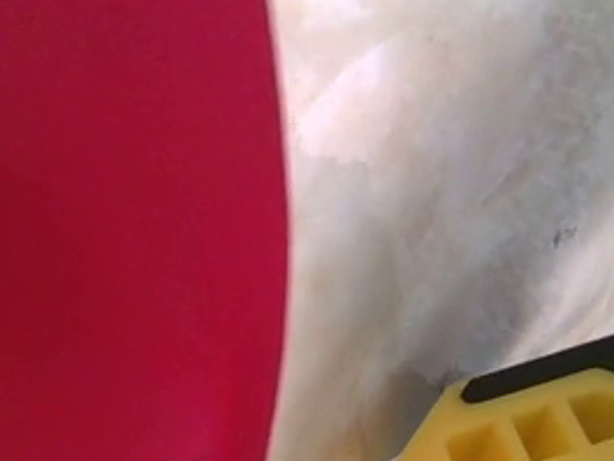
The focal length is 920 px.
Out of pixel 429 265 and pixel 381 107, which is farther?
pixel 429 265

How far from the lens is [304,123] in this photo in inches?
5.11

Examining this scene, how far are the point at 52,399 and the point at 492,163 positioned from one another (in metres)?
0.116

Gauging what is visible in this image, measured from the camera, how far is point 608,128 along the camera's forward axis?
24.1 centimetres

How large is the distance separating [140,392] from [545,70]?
12.1cm

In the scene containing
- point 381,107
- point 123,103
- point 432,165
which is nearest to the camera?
point 123,103

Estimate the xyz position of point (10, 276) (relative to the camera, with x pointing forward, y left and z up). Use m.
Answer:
(0.089, 0.030, -0.005)

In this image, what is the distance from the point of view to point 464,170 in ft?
0.585

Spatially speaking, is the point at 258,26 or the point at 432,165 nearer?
the point at 258,26

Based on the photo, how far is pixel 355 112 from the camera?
0.457 ft

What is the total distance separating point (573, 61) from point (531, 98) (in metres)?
0.019

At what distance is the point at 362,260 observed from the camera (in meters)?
0.159

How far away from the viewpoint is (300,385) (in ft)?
0.512

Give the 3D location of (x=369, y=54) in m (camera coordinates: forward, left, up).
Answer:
(0.137, -0.009, 0.026)

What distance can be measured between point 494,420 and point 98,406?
79 millimetres

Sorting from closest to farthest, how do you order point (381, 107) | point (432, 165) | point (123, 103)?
point (123, 103)
point (381, 107)
point (432, 165)

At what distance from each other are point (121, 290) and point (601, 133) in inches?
6.63

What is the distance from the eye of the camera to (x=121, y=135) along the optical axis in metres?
0.094

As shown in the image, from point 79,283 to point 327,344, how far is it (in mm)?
69

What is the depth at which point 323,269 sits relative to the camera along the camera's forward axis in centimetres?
14.8

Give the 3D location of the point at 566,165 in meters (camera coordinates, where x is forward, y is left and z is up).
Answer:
(0.225, -0.061, 0.015)

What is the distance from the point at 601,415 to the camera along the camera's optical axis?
159 millimetres

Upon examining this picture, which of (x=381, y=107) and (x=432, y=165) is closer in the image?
(x=381, y=107)
